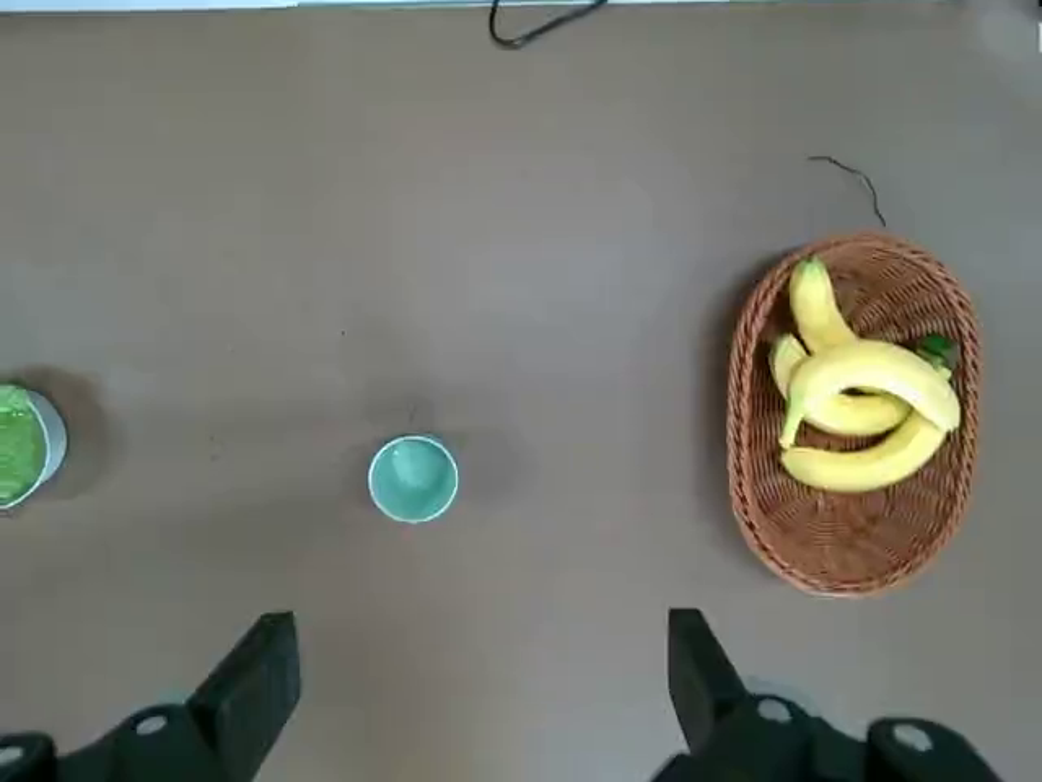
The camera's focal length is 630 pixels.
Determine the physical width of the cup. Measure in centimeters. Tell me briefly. The true width of the cup is 8.2 cm.
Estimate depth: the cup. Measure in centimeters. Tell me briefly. Measured from the camera, the cup is 59.7 cm away.
